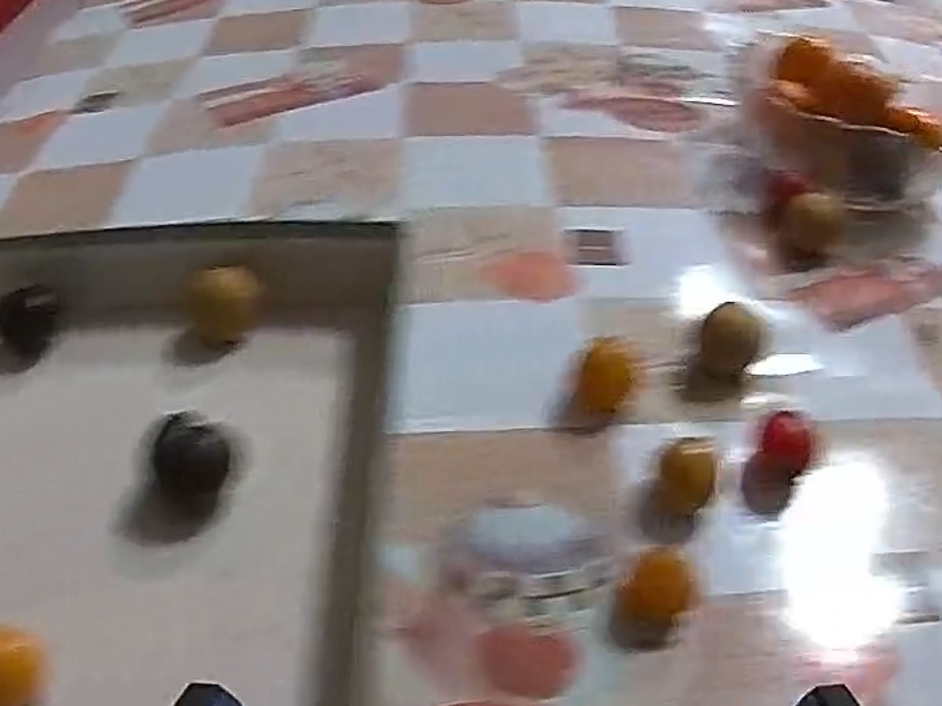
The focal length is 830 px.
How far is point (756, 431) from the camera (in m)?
0.262
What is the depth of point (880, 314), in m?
0.307
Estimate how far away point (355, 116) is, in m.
0.386
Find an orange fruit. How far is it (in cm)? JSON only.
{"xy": [661, 582], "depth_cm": 21.1}
